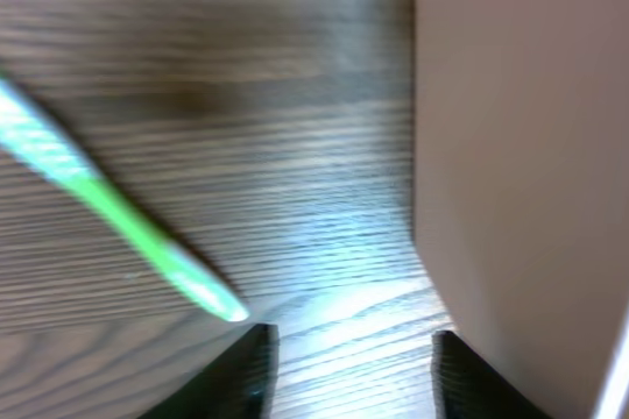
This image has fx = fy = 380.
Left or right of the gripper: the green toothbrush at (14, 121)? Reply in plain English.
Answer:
Left!
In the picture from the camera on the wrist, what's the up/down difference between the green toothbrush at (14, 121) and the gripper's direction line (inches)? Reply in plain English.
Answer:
1.9 inches up in the tool frame.
